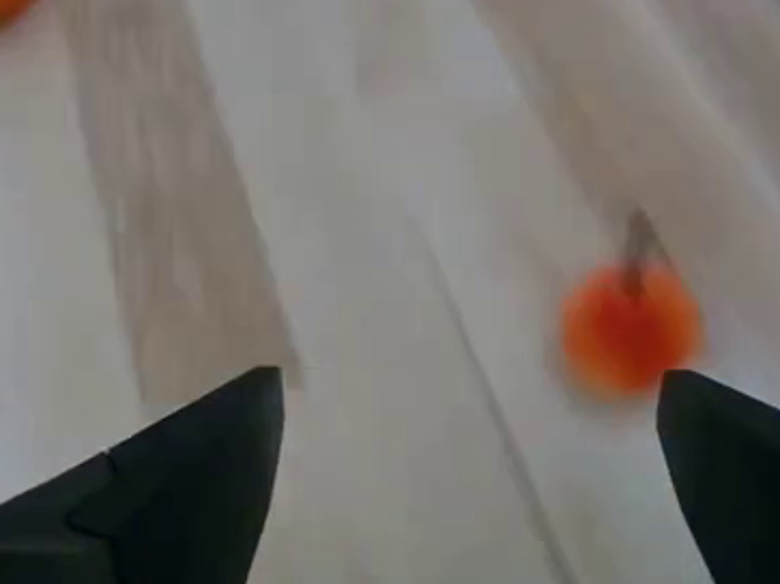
(1) Is the fingertip distance to the orange-red fruit at 632,336 shorter than 20 cm?
Solution: yes
